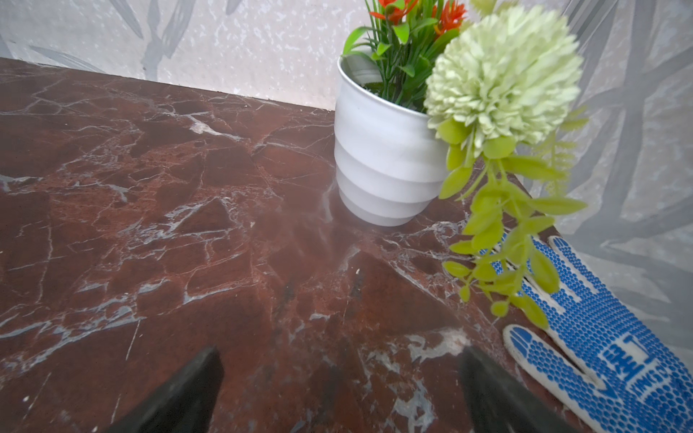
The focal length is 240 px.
Relative to the gripper, the blue-dotted white work glove is on the right.
Looking down the gripper's axis, the fingertips are behind the blue-dotted white work glove by 5.2 cm.
The arm brings its fingertips to the white flower pot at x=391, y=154 by translating the gripper 3.9 cm to the right, 4.7 cm up and 10.9 cm forward.
For pointing at the blue-dotted white work glove, the required shift in the wrist image is down.
